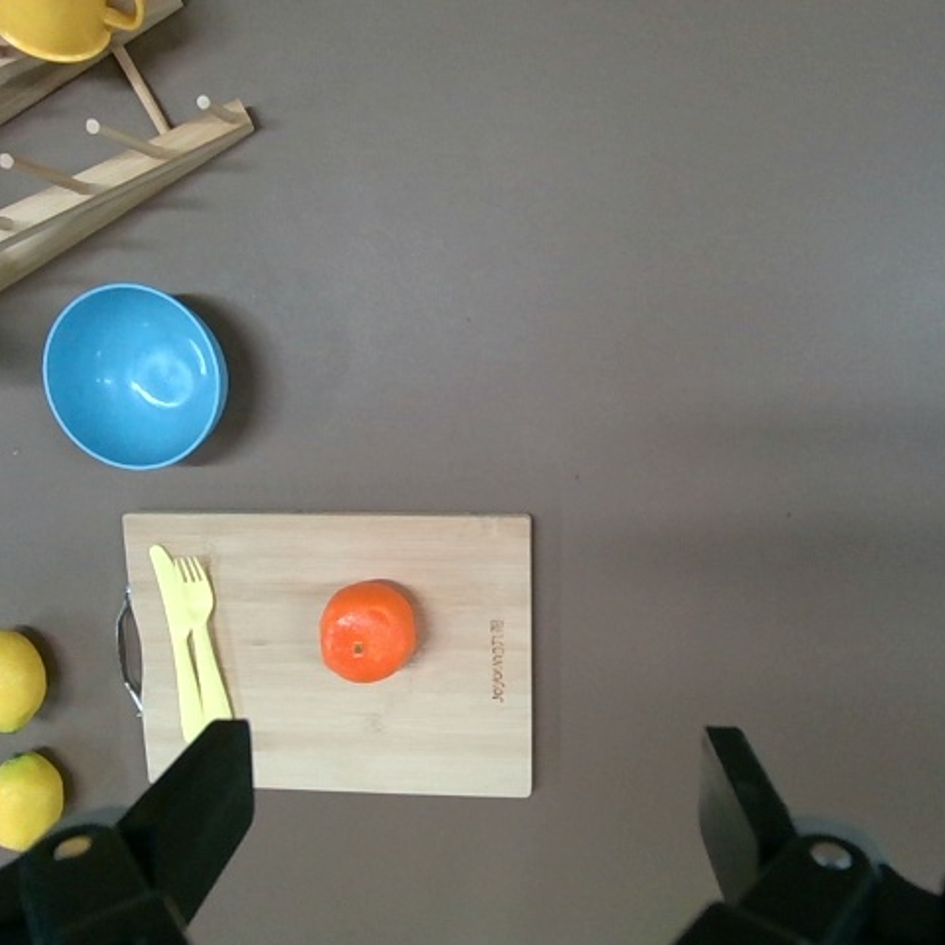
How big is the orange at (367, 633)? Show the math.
True size ≈ 7.3 cm
Edges: (362, 581), (373, 679)
Apparent size = √((373 − 362)² + (679 − 581)²) = 99 px
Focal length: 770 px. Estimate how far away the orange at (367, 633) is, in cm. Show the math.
Distance from the camera = focal length × true size ÷ apparent size = 770 × 7.3 ÷ 99 = 56.8 cm
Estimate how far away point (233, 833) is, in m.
0.142
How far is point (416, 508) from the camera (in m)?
0.612
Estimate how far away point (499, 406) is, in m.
0.594
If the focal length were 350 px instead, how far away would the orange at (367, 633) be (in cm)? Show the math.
Distance from the camera = focal length × true size ÷ apparent size = 350 × 7.3 ÷ 99 = 25.8 cm
